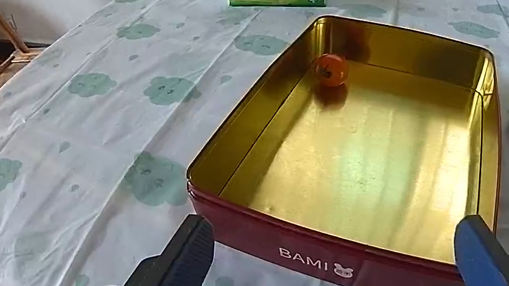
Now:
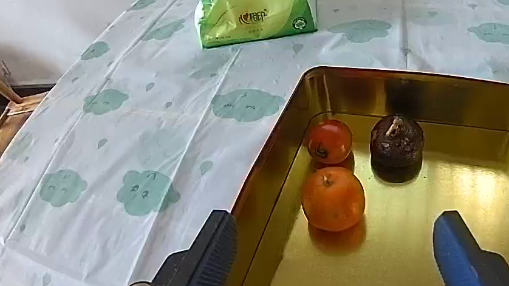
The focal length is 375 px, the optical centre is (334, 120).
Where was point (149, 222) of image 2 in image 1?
[171, 109]
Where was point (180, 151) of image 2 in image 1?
[204, 67]
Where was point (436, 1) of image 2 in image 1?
[425, 1]
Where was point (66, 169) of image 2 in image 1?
[97, 72]
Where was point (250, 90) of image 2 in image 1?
[267, 36]
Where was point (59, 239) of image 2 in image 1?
[83, 119]
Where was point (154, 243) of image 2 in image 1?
[174, 123]
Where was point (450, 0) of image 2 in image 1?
[437, 3]
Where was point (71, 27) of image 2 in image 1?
out of view
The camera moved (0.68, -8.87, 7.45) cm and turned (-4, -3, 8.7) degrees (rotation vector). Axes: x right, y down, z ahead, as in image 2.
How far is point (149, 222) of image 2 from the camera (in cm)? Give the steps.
Match in image 1: (171, 109)
Lens distortion: too large to triangulate
Depth by eye ≈ 25.3 cm
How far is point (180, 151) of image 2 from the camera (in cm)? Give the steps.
Match in image 1: (204, 67)
Lens distortion: too large to triangulate
Depth by eye ≈ 30.3 cm
